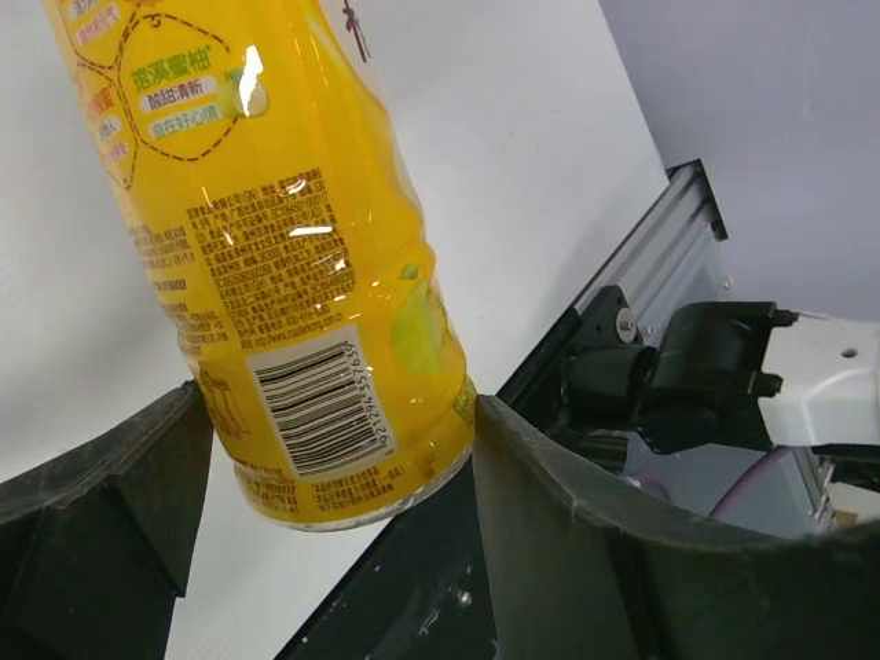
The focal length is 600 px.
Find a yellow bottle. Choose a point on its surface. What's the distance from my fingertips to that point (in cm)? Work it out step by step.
Where the fingertips would meet: pixel (341, 403), depth ~ 14.9 cm
Yellow bottle: pixel (279, 248), depth ~ 11.1 cm
Ahead = object depth - fingertip depth = 11.1 - 14.9 = -3.8 cm
Right of the fingertips ~ -1.0 cm
Down from the fingertips ~ -3.3 cm
Total distance = sqrt(ahead**2 + right**2 + down**2) = sqrt((-3.8)**2 + (-1.0)**2 + (-3.3)**2) = 5.1 cm
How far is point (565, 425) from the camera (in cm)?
45.8
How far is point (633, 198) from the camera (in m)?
0.540
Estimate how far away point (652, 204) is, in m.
0.562
